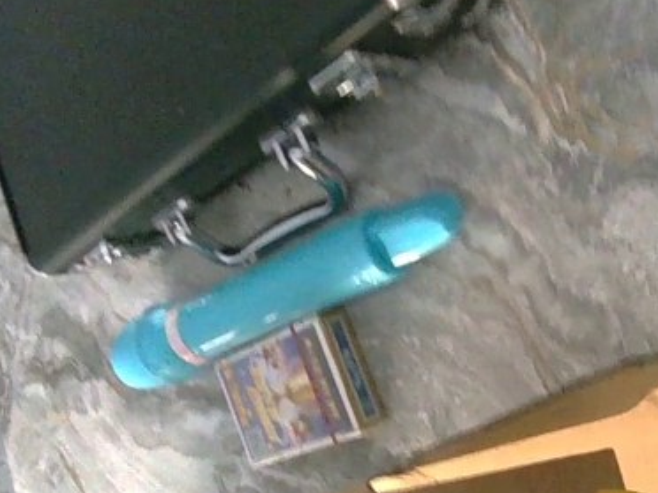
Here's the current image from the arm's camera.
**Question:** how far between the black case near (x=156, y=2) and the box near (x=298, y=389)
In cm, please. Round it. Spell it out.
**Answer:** eighteen centimetres

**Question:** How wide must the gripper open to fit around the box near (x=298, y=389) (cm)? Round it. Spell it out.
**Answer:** six centimetres

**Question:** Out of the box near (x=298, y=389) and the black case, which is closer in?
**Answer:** the black case

